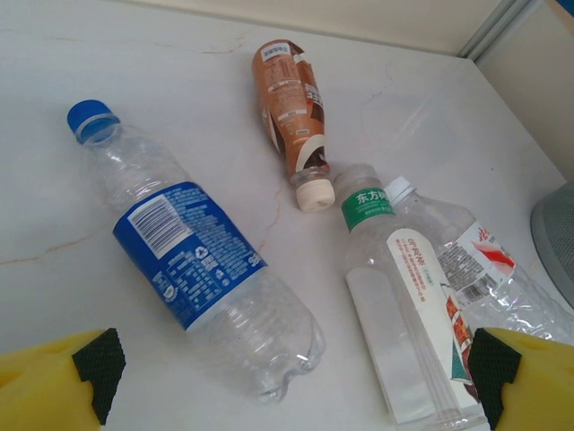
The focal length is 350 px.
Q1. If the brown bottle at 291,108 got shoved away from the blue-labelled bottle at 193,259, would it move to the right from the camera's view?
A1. Yes.

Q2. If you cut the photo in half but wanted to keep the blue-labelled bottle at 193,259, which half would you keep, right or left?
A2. Left.

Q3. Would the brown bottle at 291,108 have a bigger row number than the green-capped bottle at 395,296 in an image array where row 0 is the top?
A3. No.

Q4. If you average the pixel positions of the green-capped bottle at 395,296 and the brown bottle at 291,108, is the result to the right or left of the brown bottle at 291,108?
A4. Right.

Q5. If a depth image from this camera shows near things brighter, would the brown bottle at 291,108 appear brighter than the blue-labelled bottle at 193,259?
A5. No.

